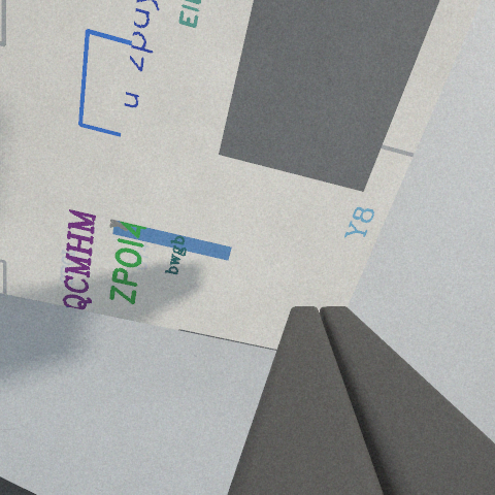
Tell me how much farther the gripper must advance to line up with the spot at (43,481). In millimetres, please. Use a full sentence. Projected onto the approach axis, the distance from the fingertips to the spot at (43,481) comes to 69 millimetres.
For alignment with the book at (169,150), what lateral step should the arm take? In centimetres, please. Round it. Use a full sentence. Lining my fingers up with the book at (169,150) takes a sideways move of 4 centimetres to the left.
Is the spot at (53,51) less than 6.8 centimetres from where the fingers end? no
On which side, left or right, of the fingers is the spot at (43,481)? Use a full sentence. To line up with the spot at (43,481), the gripper must shift left.
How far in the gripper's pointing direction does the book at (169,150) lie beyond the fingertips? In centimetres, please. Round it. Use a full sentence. The approach depth from the fingertips to the book at (169,150) is about 5 centimetres.
